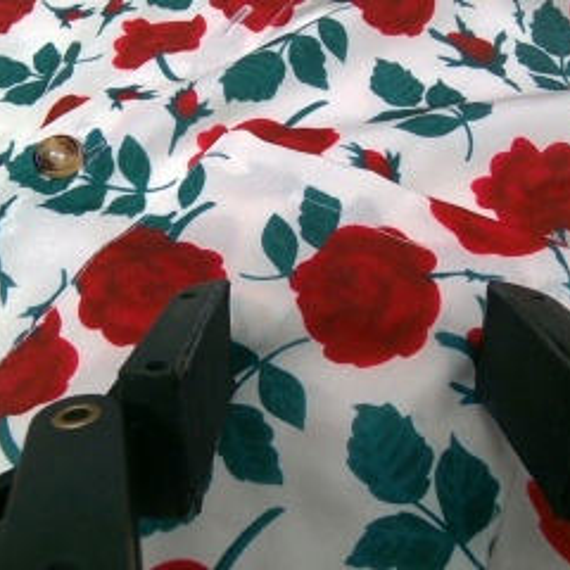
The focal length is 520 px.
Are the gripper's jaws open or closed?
Open
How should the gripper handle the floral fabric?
Pinch a raised fold of the fabric gently and lift it slowly to avoid snagging or tearing it.
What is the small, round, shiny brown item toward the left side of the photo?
A button
